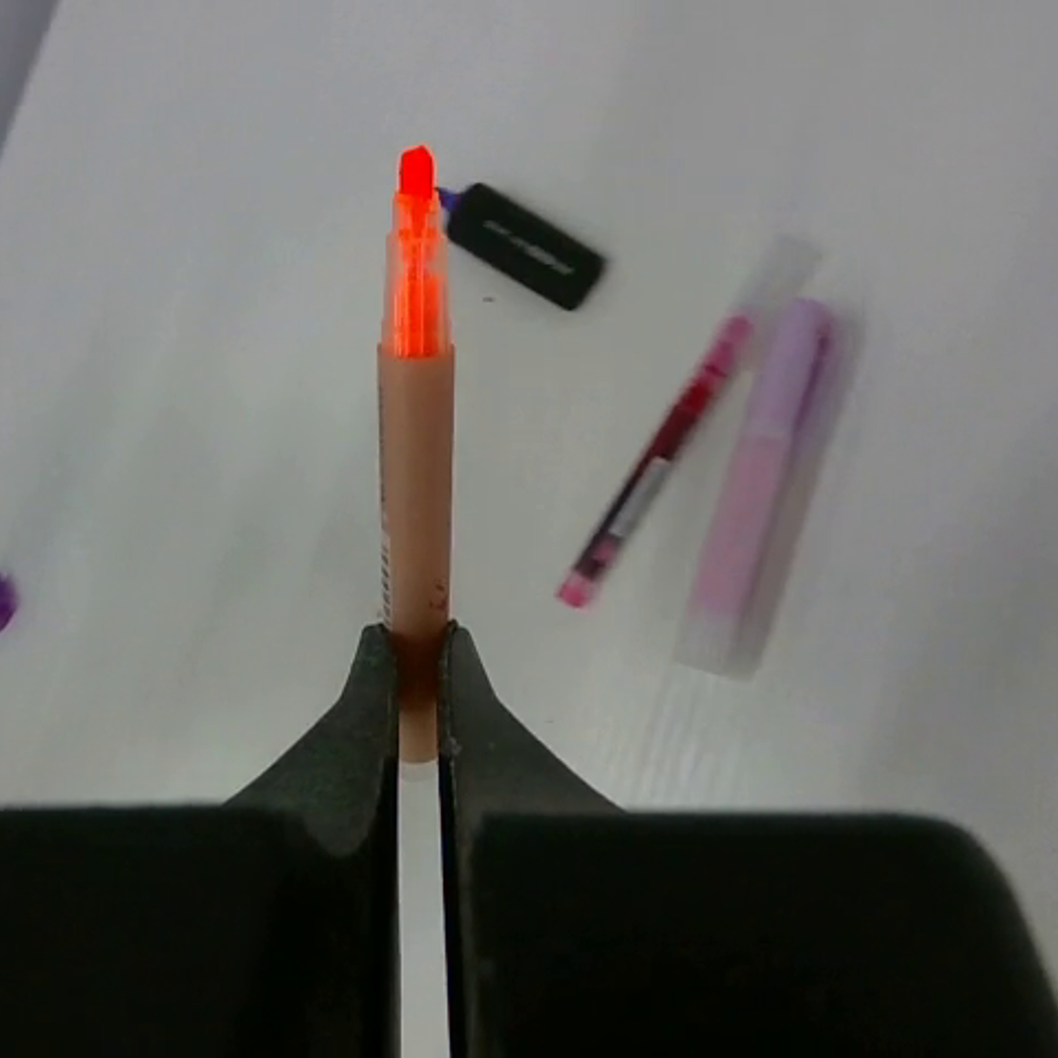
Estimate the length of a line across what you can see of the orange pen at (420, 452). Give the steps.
Real size ≈ 1.1 cm
Edge pixels: (380, 452), (450, 452)
Size in pixels = 450 − 380 = 70 px
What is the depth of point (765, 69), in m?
0.31
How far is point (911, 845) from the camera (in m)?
0.03
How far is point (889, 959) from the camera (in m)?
0.03
